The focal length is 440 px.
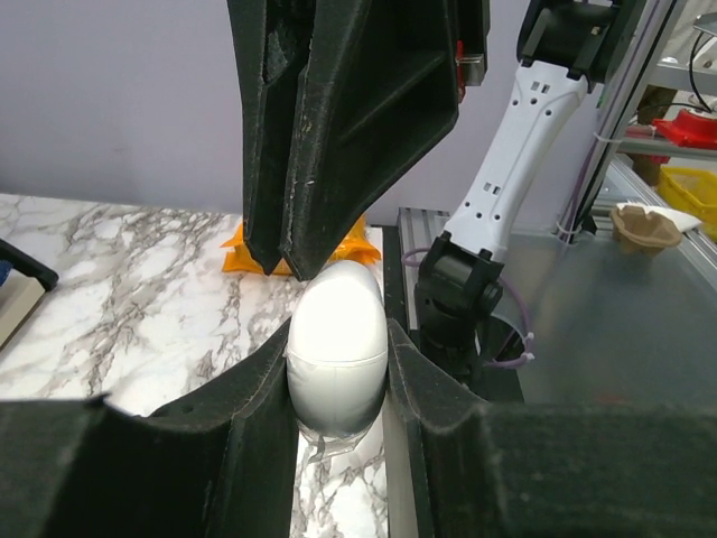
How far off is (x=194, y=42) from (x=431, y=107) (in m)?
0.600

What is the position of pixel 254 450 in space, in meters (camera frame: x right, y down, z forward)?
(-0.018, 0.030, 0.074)

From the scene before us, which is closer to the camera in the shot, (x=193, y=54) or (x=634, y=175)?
(x=193, y=54)

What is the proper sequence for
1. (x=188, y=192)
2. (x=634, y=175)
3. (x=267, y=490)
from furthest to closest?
(x=634, y=175)
(x=188, y=192)
(x=267, y=490)

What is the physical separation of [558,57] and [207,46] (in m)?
0.470

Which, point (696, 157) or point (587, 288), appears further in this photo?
point (696, 157)

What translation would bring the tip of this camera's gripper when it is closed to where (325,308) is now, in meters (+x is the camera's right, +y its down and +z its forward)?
(-0.002, -0.010, -0.044)

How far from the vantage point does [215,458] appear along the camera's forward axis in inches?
2.15

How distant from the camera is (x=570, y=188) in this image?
0.742 metres

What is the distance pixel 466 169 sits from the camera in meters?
0.741

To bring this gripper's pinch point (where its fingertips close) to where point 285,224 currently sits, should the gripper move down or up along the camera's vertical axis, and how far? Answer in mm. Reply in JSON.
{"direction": "up", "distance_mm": 32}

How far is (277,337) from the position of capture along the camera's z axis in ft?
0.411

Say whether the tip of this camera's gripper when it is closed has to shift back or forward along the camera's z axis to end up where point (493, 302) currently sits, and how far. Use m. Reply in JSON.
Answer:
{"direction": "forward", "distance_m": 0.314}

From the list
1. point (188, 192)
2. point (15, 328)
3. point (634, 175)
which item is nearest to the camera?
point (15, 328)

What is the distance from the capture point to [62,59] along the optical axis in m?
0.634

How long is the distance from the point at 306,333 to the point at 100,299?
56.6cm

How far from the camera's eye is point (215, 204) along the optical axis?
787 millimetres

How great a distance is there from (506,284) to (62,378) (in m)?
0.584

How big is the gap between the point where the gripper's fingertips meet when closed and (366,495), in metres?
0.317

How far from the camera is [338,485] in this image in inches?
16.13

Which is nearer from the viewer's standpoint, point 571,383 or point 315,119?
point 315,119

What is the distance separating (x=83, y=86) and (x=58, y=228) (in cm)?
21.8

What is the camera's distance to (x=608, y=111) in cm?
64.4

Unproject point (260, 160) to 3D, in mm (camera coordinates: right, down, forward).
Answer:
(-27, -31, 118)

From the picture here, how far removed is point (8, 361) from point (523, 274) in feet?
2.249

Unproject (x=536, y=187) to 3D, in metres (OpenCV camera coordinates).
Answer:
(0.297, -0.147, 0.743)

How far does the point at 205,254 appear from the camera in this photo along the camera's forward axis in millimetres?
654
